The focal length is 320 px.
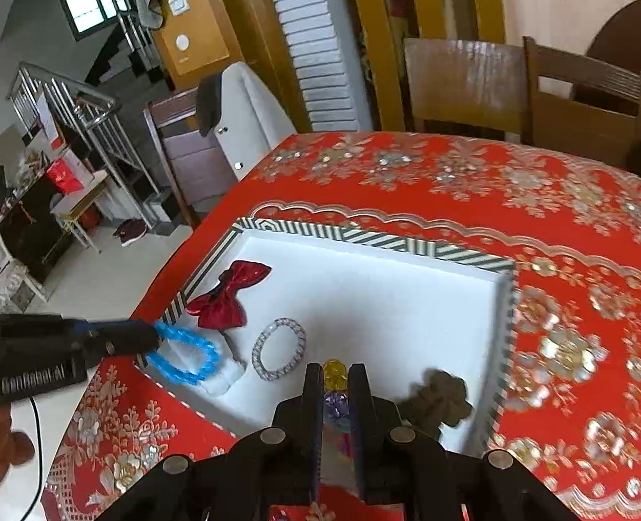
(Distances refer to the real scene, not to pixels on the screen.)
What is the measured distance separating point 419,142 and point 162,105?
803 mm

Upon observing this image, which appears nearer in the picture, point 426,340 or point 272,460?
point 272,460

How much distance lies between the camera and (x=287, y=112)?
3.522 ft

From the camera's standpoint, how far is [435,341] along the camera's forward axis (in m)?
0.253

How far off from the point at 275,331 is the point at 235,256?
135 mm

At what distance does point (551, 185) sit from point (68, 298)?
2.747m

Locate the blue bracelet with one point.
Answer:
(187, 358)

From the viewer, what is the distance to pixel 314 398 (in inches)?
3.57

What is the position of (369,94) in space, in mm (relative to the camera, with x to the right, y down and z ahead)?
(182, -651, 1099)

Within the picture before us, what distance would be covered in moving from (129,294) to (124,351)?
6.017 ft

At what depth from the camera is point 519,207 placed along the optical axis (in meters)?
0.345

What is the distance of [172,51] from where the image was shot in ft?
3.036

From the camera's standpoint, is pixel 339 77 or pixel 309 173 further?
pixel 339 77

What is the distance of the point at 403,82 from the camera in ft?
2.890

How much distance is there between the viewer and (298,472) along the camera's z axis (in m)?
0.063

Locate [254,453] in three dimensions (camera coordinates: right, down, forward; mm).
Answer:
(-16, 45, 64)

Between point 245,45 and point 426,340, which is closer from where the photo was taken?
point 426,340

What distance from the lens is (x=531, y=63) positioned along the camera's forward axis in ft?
1.760
